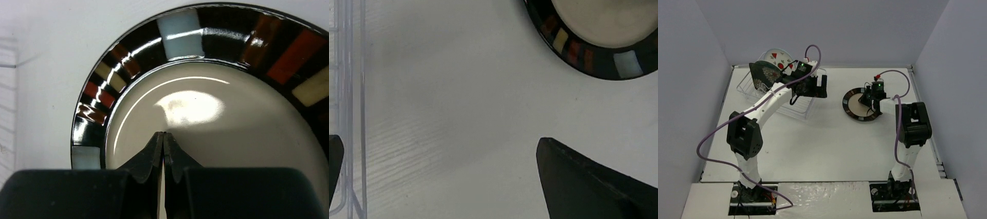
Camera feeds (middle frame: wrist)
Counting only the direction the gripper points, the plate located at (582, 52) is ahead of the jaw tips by 16 cm.
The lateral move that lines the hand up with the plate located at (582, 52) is 13 cm to the right.
